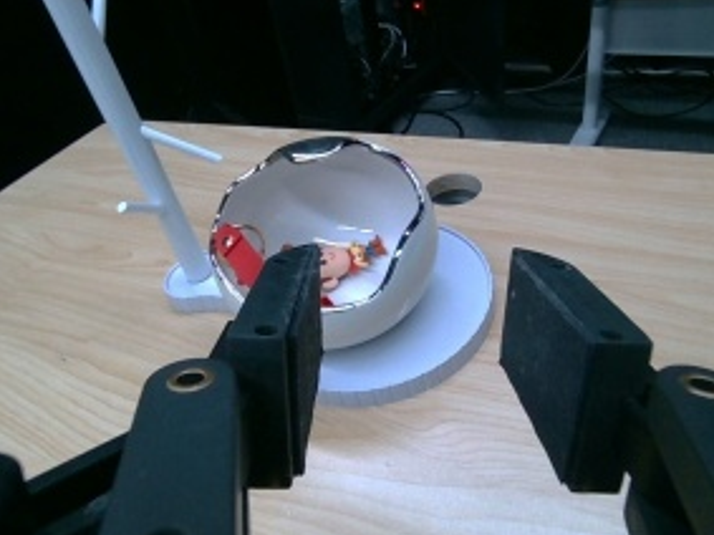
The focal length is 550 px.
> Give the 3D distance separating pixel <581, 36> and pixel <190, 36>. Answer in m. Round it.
1.30 meters
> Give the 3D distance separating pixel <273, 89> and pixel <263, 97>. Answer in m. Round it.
0.05 meters
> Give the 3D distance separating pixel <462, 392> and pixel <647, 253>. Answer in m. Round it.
0.17 meters
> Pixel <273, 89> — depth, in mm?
1646 millimeters
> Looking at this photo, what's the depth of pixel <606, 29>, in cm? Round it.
145 centimeters
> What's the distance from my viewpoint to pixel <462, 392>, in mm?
318 millimeters
